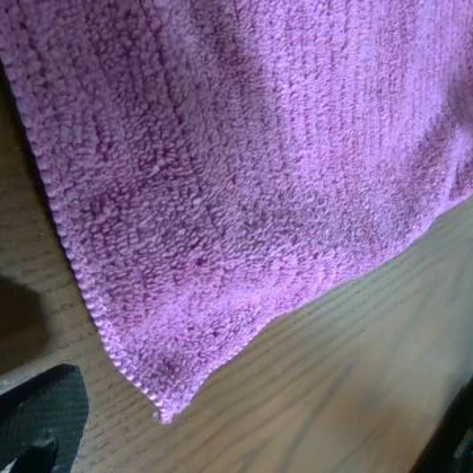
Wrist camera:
Operator: So how far away from us is the purple cloth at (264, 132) in this picture? A rough figure will do.
Robot: 0.14m
